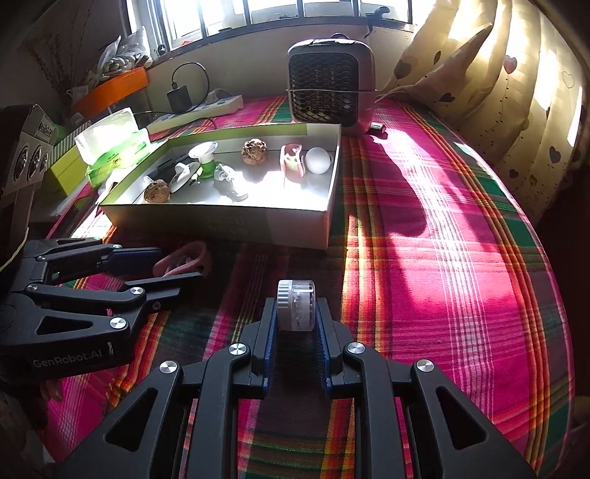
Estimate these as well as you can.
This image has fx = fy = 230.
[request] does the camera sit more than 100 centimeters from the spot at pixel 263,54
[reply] no
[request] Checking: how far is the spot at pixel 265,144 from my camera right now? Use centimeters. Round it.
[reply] 23 centimeters
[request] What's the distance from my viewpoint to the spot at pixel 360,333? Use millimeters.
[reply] 115 millimeters
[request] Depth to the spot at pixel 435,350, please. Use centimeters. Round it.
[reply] 10 centimeters
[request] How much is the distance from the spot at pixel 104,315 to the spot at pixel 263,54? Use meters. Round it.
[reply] 0.64 meters
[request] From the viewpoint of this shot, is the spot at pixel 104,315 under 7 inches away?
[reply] yes
